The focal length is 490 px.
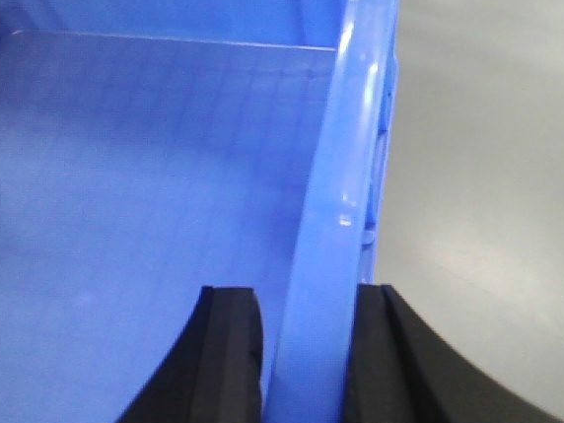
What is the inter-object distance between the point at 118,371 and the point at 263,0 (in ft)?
0.78

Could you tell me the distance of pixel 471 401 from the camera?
7.0 centimetres

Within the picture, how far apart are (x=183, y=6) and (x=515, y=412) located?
0.31m

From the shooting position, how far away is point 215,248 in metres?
0.29

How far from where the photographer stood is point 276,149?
1.067ft

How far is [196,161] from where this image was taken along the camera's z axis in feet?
1.02

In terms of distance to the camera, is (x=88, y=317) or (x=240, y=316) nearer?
(x=240, y=316)

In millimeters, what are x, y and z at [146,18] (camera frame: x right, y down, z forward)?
(-90, -129, 319)

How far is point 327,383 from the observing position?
0.09 metres

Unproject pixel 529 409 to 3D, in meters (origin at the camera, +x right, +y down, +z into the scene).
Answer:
(0.035, 0.028, 0.069)

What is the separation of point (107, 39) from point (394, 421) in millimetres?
366

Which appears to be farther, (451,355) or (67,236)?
(67,236)

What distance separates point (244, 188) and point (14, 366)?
16.3cm

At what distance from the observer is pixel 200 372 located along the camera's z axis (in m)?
0.08

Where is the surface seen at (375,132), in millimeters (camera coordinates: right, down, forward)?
(28, -24, 142)

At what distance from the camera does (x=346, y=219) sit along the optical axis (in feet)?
0.40

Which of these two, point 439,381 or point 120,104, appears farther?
point 120,104

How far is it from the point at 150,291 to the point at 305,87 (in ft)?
0.57

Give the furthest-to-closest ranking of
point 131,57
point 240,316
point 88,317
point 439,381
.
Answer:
point 131,57
point 88,317
point 240,316
point 439,381

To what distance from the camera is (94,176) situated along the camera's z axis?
1.062 feet

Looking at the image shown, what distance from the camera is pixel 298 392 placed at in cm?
9.5

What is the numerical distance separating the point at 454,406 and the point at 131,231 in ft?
0.83

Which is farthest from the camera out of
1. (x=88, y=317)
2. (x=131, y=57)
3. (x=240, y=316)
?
(x=131, y=57)
